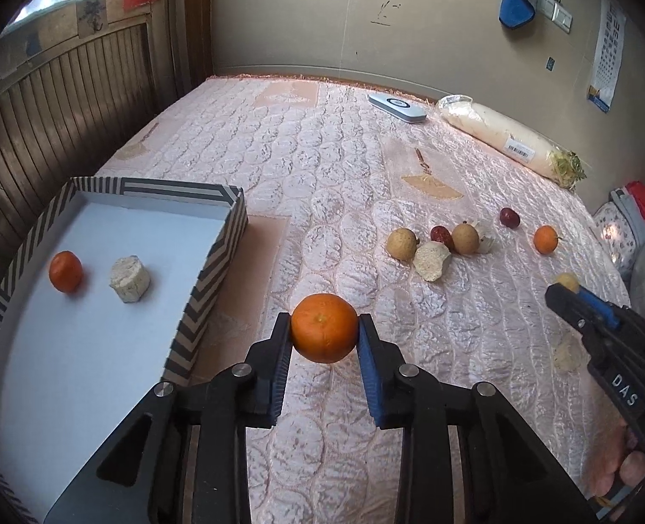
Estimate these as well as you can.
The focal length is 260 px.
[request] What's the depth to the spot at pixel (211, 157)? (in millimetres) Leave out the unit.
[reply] 256
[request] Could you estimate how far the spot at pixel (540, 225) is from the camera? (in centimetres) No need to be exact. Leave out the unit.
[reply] 26
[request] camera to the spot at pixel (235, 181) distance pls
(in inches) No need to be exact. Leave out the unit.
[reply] 9
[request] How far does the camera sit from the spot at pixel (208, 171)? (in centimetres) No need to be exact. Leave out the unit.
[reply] 24
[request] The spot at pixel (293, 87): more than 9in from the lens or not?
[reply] Yes
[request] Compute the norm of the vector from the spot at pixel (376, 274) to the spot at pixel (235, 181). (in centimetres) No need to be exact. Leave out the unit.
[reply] 16
